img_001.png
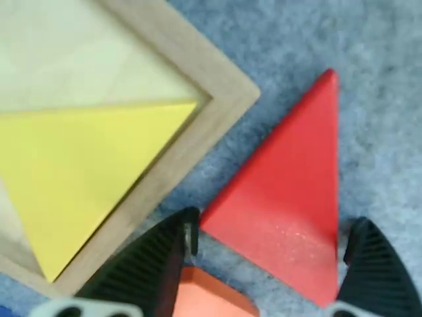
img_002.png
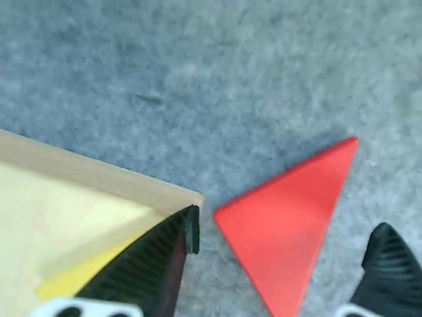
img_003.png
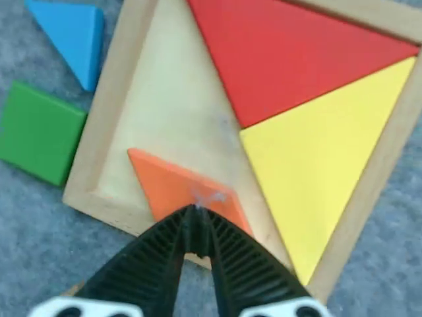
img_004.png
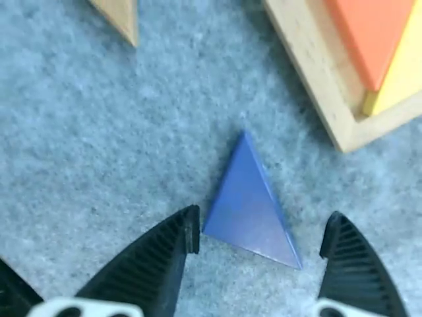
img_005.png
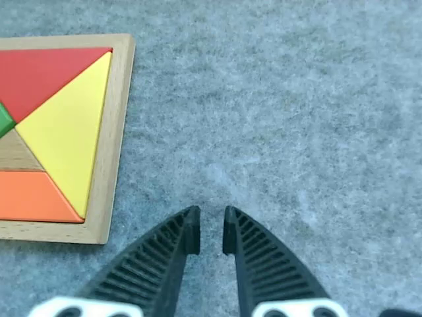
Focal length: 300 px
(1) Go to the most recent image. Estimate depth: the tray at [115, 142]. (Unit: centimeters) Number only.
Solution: 16.0
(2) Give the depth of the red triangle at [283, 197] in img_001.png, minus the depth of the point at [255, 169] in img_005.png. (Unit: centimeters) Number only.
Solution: -5.7
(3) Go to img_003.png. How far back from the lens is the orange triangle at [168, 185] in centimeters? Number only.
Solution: 12.1
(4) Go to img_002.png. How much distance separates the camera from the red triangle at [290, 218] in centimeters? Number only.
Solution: 12.7
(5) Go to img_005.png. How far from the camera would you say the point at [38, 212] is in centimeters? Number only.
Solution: 15.0
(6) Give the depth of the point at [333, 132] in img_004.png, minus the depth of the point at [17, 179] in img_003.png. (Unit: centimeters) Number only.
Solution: -2.2
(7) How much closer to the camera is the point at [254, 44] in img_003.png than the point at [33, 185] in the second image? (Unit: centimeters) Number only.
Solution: 2.4
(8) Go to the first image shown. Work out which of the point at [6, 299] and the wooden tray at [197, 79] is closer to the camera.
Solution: wooden tray at [197, 79]
